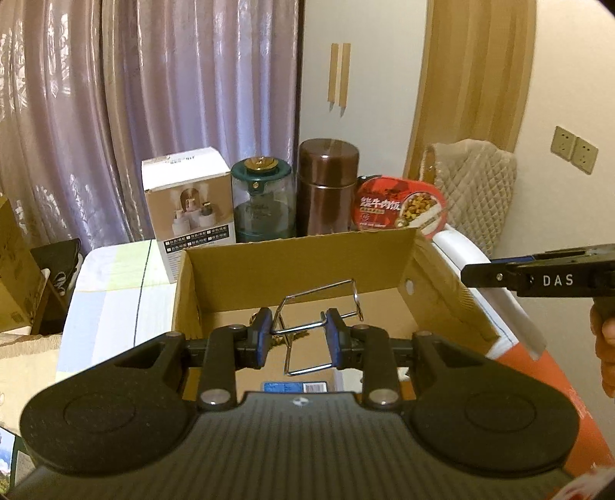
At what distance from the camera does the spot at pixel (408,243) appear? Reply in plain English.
41.5 cm, roughly.
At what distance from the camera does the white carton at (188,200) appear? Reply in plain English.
39.3 cm, roughly.
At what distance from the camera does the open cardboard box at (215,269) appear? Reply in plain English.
36.7 cm, roughly.
